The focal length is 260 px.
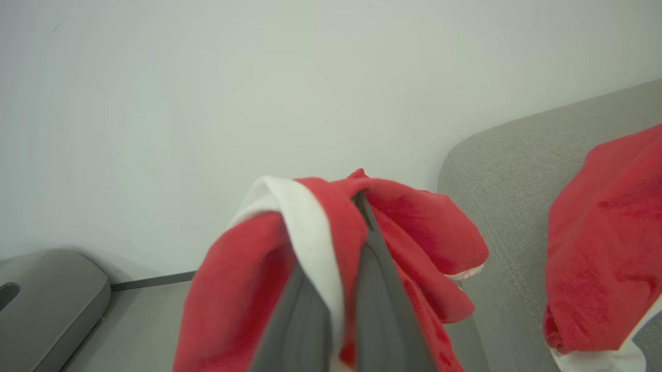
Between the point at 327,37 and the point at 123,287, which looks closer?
the point at 327,37

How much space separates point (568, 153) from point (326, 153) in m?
0.415

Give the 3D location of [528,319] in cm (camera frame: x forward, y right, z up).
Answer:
(20.9, 16.6, -11.4)

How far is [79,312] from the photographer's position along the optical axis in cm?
77.3

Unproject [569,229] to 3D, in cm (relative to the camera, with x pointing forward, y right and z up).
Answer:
(18.4, 17.7, -3.4)

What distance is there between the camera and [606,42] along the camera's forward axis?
0.382m

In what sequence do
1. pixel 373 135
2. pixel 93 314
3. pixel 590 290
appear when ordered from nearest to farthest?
pixel 590 290, pixel 373 135, pixel 93 314

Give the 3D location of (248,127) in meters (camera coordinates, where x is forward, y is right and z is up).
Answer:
(0.576, -0.191, 0.130)

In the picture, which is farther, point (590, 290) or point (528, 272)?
point (528, 272)

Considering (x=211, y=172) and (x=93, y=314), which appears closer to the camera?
(x=211, y=172)

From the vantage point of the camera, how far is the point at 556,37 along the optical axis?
1.287ft

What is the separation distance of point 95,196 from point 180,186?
1.113 ft

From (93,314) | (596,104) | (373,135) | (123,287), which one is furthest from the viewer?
(123,287)

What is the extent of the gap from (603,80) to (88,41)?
100.1 cm

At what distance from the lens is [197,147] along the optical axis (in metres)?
0.629

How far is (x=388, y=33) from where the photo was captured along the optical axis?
43.1 centimetres

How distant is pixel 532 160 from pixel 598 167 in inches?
4.25

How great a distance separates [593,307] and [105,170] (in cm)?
100.5

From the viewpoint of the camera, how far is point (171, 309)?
85.2cm

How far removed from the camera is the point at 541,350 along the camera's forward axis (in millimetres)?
188

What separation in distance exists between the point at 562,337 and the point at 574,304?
21mm

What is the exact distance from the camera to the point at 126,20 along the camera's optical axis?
1.567 ft

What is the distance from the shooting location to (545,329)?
164 mm
